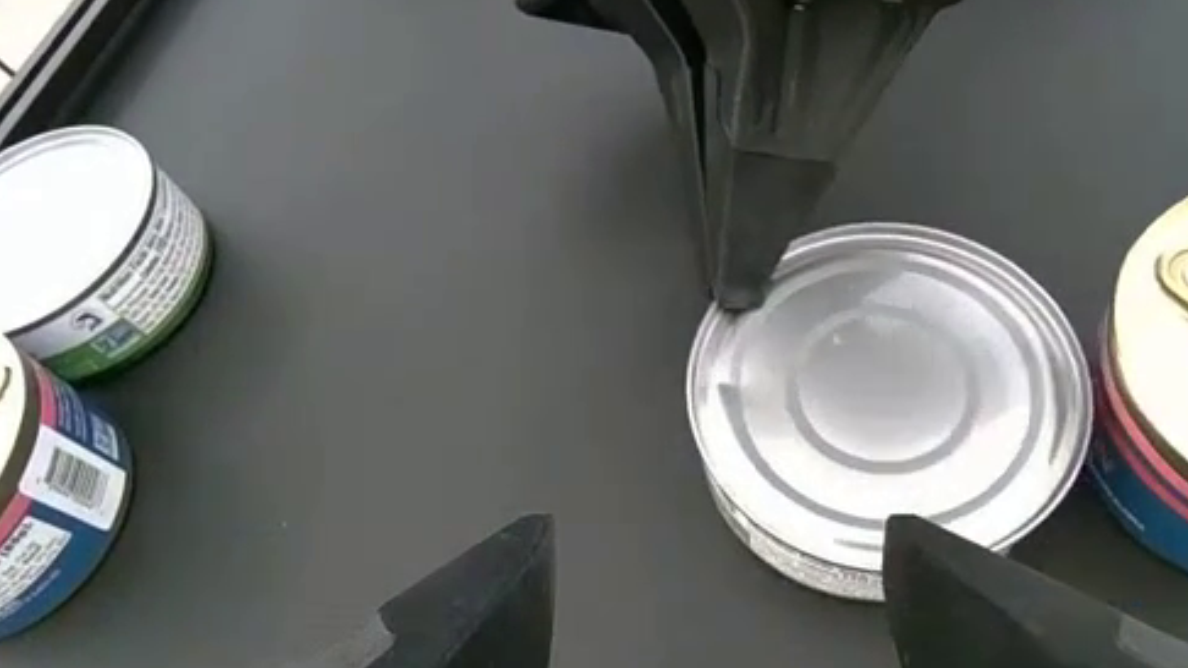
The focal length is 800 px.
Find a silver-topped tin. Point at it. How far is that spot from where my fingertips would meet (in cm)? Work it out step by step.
Where the fingertips would meet: at (718, 562), depth ~ 11.0 cm
Silver-topped tin: at (891, 395), depth ~ 17.5 cm
Ahead = object depth - fingertip depth = 17.5 - 11.0 = 6.5 cm
Right of the fingertips ~ 4.4 cm
Down from the fingertips ~ -2.5 cm
Distance = sqrt(ahead**2 + right**2 + down**2) = sqrt(6.5**2 + 4.4**2 + (-2.5)**2) = 8.2 cm
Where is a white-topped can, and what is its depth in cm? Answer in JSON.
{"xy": [59, 248], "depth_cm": 24.8}
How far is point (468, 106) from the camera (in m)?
0.29
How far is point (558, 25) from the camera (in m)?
0.30
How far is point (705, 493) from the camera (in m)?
0.21
